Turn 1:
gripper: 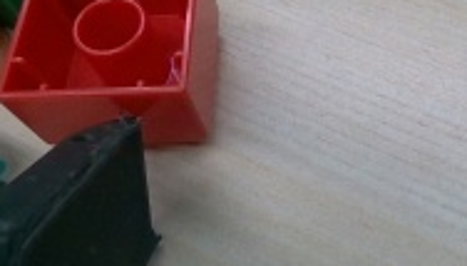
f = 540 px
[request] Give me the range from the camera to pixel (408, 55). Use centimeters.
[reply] 11.4 cm or so.
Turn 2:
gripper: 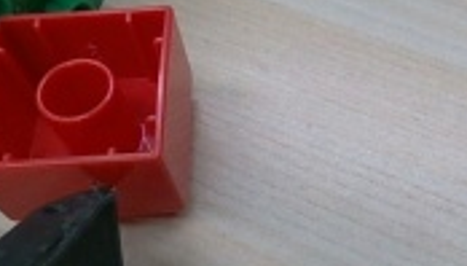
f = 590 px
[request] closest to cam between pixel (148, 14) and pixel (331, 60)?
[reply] Closer: pixel (148, 14)
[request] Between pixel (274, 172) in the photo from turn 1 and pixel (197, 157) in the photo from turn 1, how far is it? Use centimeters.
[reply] Approximately 1.6 cm.
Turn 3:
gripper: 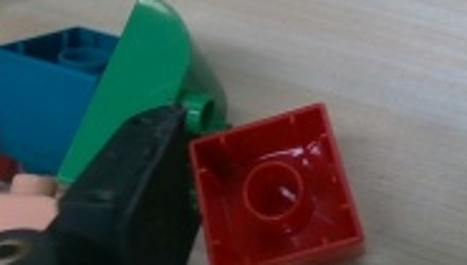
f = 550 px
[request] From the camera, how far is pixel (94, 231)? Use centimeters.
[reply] It's about 6.7 cm away.
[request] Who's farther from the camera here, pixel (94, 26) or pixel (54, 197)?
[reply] Pixel (94, 26), it's more distant.
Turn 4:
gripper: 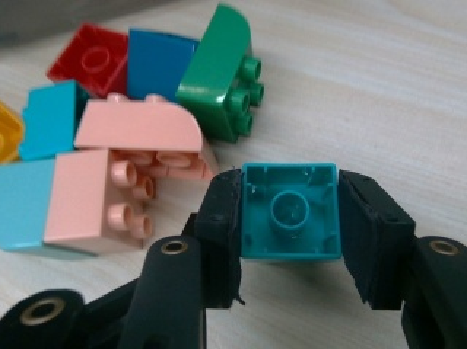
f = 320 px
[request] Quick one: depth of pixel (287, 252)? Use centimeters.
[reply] Roughly 9.4 cm from the viewpoint.
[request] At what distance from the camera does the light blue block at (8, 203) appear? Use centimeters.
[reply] It's 11.5 cm away.
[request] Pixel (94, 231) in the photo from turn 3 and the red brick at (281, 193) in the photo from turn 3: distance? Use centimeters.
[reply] It comes to 6.5 cm.
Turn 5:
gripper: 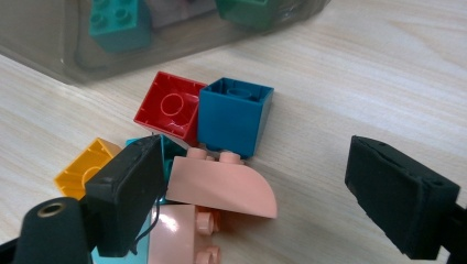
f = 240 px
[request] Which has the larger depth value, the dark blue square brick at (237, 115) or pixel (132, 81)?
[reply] Pixel (132, 81) is deeper.
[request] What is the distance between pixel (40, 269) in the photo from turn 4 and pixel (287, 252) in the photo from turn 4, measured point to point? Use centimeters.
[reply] The distance is about 10.7 cm.
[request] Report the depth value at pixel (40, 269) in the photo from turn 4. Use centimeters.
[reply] 13.9 cm from the camera.
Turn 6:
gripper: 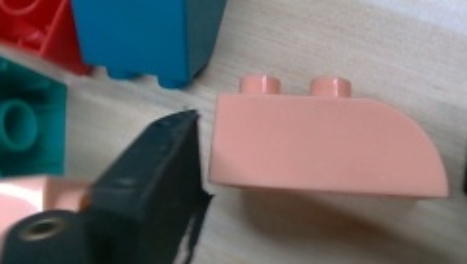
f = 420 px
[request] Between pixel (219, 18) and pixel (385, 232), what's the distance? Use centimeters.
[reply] That's roughly 7.7 cm.
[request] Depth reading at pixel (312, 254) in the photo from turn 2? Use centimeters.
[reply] 10.4 cm or so.
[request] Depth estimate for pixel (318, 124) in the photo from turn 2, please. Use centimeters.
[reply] Its depth is about 11.9 cm.
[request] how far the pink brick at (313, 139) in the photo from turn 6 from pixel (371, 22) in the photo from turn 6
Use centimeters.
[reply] That's roughly 5.8 cm.
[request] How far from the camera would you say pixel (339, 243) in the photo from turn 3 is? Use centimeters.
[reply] Close to 11.2 cm.
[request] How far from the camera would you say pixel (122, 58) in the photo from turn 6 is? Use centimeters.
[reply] Somewhere near 11.7 cm.
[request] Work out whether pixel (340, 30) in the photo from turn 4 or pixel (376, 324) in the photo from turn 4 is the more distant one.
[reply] Probably pixel (340, 30) in the photo from turn 4.
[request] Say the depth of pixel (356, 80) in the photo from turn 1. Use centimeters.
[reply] Pixel (356, 80) in the photo from turn 1 sits about 11.4 cm away.
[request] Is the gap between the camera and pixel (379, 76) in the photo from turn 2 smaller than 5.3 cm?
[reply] nope
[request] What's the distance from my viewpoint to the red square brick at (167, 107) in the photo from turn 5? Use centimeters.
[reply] Roughly 13.2 cm.
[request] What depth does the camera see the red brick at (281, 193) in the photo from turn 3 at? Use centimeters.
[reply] Looks like 12.6 cm.
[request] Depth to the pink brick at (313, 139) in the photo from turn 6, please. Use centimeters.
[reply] 7.7 cm, roughly.
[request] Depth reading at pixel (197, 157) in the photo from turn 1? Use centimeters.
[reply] About 11.2 cm from the camera.
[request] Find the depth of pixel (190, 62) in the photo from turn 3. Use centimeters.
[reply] The depth is 12.6 cm.
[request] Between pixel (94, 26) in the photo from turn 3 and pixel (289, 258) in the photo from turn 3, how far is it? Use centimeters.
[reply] Estimated: 10.2 cm.
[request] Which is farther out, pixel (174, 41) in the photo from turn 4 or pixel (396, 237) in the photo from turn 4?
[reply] Pixel (174, 41) in the photo from turn 4 is further away.
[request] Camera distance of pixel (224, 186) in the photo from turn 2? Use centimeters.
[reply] It's about 11.4 cm away.
